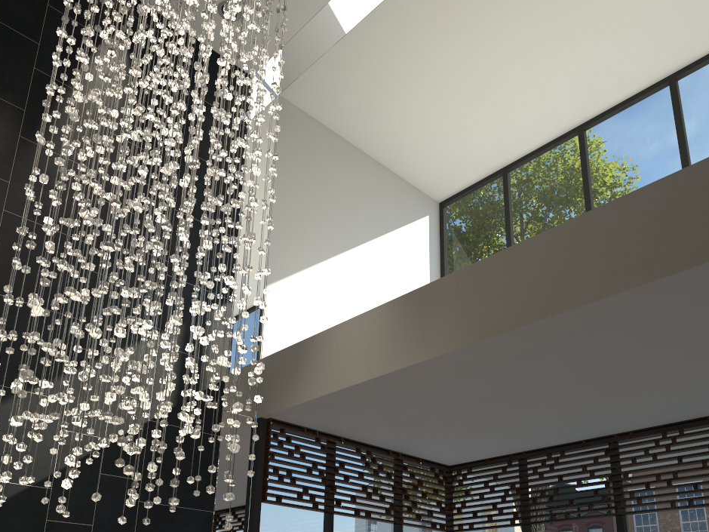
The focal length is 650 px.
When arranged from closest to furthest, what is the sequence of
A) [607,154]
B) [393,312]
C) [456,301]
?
[456,301] → [393,312] → [607,154]

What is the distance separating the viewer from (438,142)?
7023 mm

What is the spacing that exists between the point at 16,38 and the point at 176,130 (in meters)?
1.94

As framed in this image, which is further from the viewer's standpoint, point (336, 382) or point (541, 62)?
point (541, 62)

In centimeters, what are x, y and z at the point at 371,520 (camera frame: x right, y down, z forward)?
(14, 215, 528)

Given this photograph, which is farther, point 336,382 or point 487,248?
point 487,248

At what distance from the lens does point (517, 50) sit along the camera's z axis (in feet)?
19.8

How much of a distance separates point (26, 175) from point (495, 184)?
183 inches

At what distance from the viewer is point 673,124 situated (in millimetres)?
5996

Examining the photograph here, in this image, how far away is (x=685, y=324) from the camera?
132 inches

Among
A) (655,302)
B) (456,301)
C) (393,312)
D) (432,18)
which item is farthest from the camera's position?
(432,18)

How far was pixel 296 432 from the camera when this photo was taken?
5021 millimetres

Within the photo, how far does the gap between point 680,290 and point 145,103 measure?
4.10 meters

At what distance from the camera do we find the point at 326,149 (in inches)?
266

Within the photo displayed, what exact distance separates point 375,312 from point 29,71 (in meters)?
2.83

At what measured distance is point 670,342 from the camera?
3.54 meters

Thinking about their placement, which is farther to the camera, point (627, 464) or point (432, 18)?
point (432, 18)

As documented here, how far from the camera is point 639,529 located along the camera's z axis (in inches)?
185

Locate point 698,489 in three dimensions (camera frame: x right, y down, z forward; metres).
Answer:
(2.52, 1.60, 4.50)

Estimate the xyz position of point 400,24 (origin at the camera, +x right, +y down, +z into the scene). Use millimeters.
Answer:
(380, -1903, 5855)

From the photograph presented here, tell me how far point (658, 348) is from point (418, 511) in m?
3.05

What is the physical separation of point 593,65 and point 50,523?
18.4 feet

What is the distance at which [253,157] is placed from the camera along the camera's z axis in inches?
152
